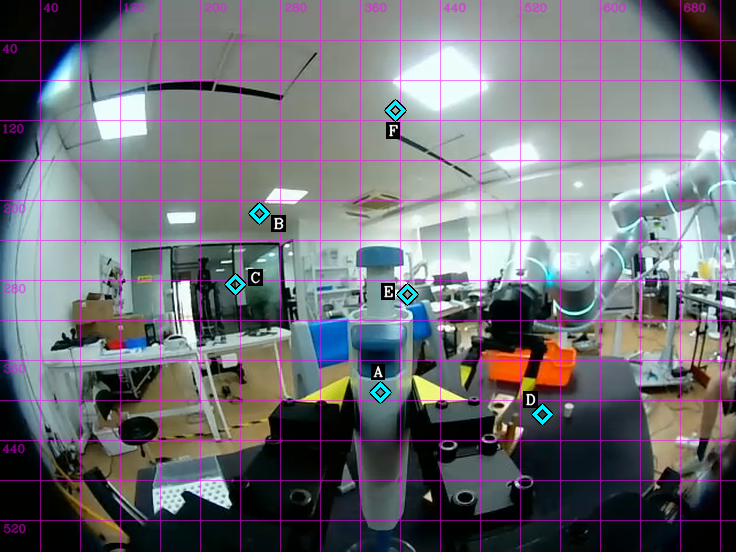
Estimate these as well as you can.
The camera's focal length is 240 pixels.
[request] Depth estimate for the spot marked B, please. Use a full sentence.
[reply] From where the picture was taken, the spot marked B is about 4.25 meters away.
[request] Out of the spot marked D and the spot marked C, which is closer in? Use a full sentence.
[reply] Checking the spot marked D against the spot marked C, the one with less depth is the spot marked D.
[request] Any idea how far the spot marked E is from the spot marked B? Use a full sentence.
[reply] Between the spot marked E and the spot marked B, the distance is 3.36 meters.
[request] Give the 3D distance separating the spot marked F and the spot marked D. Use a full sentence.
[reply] A straight line from the spot marked F to the spot marked D would be 2.40 meters long.
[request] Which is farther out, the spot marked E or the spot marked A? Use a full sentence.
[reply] When the spot marked E and the spot marked A are compared by camera distance, the farther is the spot marked E.
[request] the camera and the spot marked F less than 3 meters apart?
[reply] Yes
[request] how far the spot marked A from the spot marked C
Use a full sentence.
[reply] The spot marked A and the spot marked C are 6.09 meters apart.
